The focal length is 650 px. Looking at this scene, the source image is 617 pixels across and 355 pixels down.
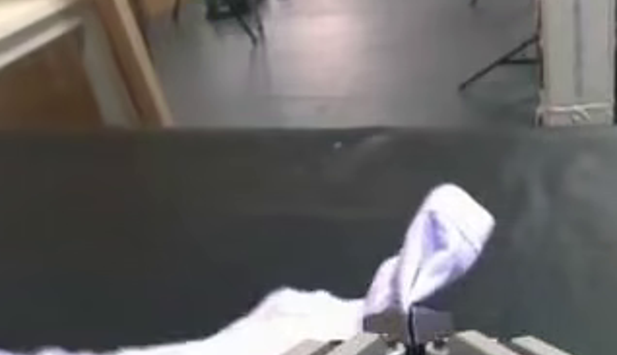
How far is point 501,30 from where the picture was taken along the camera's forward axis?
2.753m

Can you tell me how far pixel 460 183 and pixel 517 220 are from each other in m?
0.050

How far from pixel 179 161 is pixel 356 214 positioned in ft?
0.532

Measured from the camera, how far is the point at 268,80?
2.823 m

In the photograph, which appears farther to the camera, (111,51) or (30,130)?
(111,51)

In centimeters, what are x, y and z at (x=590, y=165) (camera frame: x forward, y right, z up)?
(36.6, 16.8, 0.7)

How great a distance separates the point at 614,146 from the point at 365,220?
0.531ft

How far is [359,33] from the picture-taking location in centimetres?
308.7

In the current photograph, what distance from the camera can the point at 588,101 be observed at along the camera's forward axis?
3.511 feet

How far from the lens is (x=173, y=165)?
47.5 cm

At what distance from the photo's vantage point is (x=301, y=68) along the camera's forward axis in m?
2.862

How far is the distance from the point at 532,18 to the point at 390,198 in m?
2.687

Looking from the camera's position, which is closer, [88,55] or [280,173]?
[280,173]

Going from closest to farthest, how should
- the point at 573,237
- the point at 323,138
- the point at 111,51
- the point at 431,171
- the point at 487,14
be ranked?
the point at 573,237 → the point at 431,171 → the point at 323,138 → the point at 111,51 → the point at 487,14

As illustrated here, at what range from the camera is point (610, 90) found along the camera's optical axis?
1056 millimetres

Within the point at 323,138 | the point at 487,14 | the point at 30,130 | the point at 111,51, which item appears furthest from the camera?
the point at 487,14

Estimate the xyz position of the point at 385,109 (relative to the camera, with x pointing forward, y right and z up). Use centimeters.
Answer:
(234.6, 28.7, 25.0)

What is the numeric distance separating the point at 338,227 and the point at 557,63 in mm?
829

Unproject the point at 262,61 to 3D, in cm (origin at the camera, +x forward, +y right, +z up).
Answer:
(302.5, -20.3, 54.3)

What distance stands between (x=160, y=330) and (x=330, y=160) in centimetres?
16.4

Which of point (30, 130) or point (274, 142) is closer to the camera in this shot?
point (274, 142)

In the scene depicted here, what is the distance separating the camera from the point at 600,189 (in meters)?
0.347

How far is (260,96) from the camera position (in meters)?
2.695
